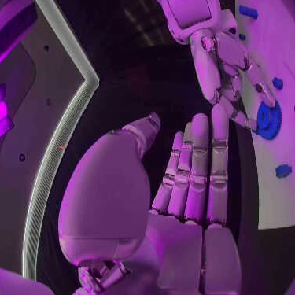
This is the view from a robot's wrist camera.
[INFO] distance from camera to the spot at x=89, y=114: 1.26 meters
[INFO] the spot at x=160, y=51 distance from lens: 1.19 meters
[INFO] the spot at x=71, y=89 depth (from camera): 1.18 meters
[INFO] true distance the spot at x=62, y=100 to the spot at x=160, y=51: 1.42 meters
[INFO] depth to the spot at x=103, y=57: 1.36 meters
